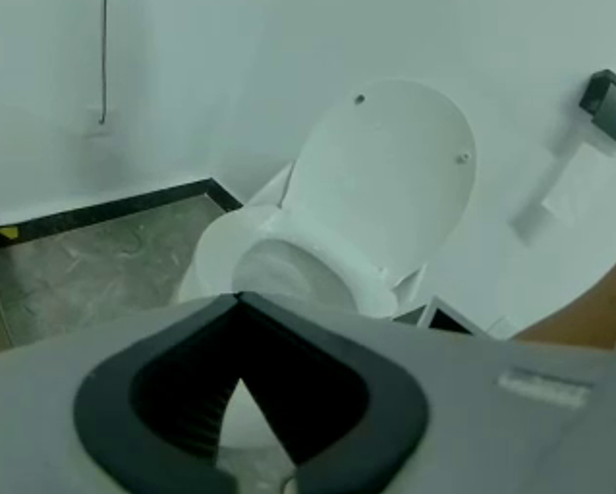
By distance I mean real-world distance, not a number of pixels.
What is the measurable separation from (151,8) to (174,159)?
1.880 feet

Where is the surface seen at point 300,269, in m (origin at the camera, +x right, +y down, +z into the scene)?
(-0.016, 0.047, 0.644)

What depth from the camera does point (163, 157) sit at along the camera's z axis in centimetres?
93.0

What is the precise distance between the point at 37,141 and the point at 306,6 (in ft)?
3.202

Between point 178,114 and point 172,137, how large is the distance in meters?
0.096

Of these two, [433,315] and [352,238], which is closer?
[433,315]

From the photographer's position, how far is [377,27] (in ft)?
2.479

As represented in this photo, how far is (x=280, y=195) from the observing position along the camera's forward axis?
0.711 m

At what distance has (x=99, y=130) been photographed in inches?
25.14

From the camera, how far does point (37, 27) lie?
0.317m

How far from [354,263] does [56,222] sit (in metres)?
0.874

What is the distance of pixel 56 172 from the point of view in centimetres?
61.6

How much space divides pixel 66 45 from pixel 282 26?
0.754 meters

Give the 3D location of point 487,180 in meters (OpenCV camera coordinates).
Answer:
(0.529, -0.162, 0.822)

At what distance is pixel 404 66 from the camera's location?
2.561 ft

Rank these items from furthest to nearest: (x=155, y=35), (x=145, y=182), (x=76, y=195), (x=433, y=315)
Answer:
(x=145, y=182)
(x=76, y=195)
(x=155, y=35)
(x=433, y=315)

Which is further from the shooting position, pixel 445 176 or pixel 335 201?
pixel 335 201

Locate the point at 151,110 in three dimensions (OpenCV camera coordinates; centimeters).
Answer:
(-47.6, -40.8, 74.1)

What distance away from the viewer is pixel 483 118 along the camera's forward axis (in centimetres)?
75.7

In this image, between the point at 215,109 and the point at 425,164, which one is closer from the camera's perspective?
the point at 425,164

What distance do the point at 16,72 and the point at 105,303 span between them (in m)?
0.661

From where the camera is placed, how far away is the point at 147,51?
0.582 m

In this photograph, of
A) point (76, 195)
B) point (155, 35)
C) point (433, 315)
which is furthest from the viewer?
point (76, 195)
